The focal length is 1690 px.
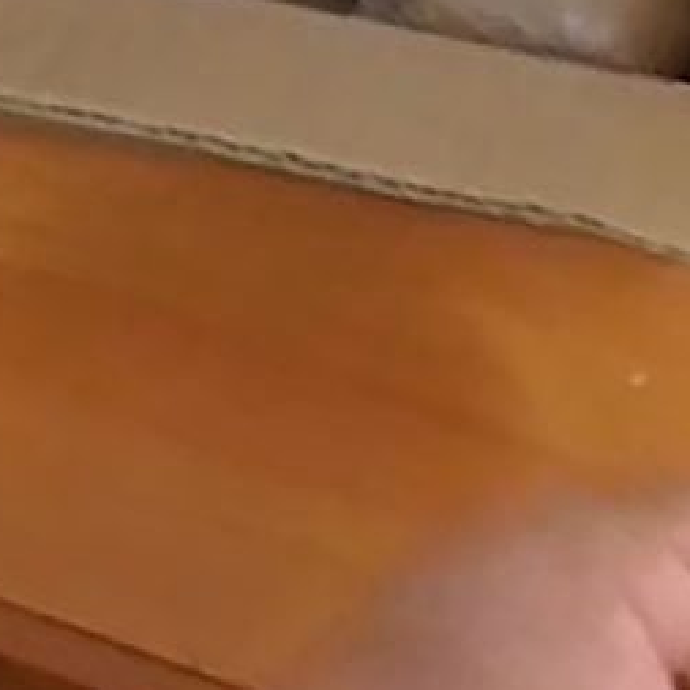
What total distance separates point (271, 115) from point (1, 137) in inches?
5.07

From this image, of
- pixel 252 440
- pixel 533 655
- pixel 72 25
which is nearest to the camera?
pixel 533 655

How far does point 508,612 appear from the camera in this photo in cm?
19.4

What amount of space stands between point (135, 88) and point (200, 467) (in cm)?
10.2

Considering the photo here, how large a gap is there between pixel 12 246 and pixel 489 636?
20.4 centimetres

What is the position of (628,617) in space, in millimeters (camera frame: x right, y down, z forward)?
(33, 32, 198)

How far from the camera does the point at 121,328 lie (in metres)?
0.358

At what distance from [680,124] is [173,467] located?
0.421ft

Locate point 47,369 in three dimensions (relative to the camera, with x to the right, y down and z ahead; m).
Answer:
(-0.062, 0.005, 0.359)

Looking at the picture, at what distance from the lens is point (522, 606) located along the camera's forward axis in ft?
0.638

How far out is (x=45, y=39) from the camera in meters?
0.279

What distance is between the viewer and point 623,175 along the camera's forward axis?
0.872 ft

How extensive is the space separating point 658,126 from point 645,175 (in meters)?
0.016

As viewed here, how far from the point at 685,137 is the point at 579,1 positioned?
0.184ft

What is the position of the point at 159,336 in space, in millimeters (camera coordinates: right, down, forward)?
(-38, -2, 356)

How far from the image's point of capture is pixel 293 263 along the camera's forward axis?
0.352 metres

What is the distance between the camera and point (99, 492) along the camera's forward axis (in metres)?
0.348

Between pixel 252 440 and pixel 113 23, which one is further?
pixel 252 440

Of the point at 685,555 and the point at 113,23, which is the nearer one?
the point at 685,555

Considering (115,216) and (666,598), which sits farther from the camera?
(115,216)

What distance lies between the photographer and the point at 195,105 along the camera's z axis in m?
0.267

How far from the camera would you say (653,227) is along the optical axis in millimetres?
256

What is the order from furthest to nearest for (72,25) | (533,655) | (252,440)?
(252,440) > (72,25) > (533,655)
